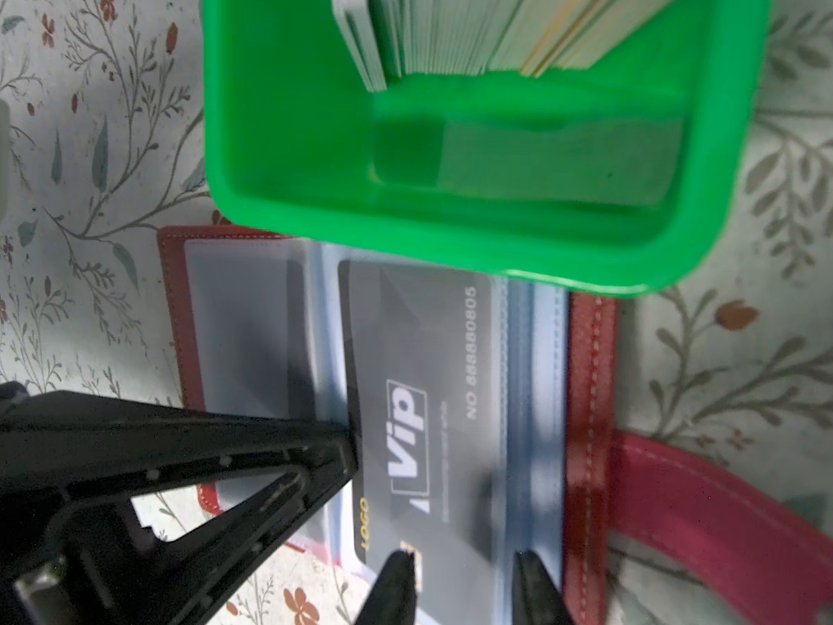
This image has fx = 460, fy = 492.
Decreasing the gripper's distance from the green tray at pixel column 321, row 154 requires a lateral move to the left.
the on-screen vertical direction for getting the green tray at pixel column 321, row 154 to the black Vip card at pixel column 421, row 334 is down
